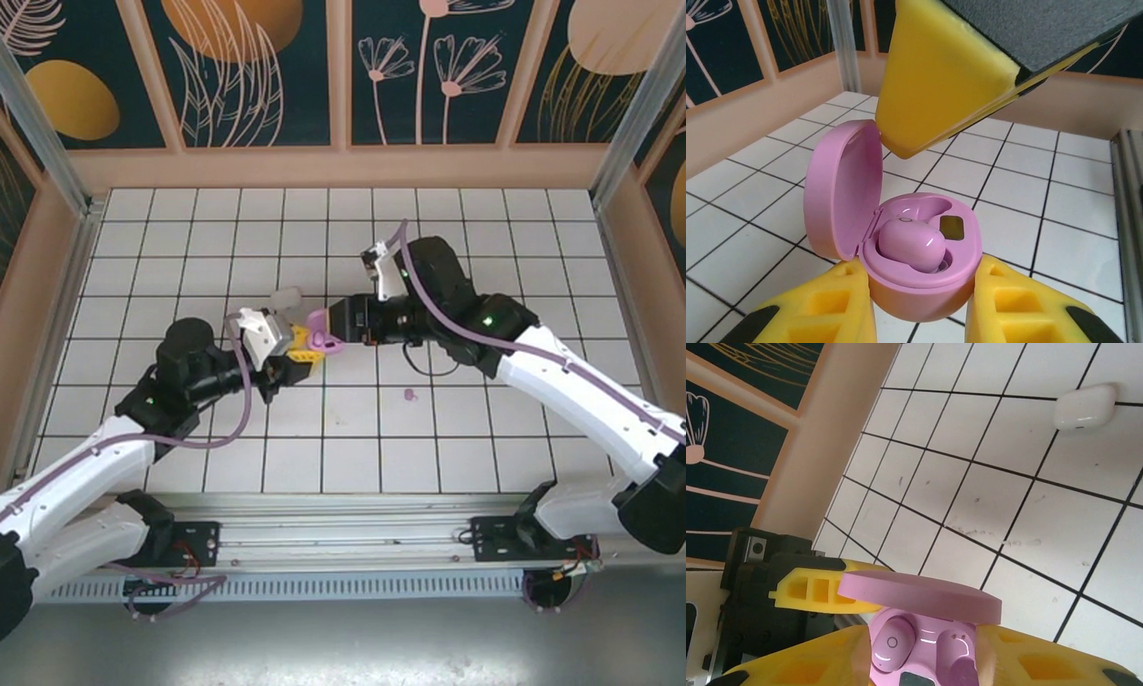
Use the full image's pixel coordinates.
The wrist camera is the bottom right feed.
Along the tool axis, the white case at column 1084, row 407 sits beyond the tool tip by 11.0 in.
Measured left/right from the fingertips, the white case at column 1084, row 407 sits 7.0 in right.
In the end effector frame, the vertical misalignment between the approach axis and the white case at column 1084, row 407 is 1.8 in up.
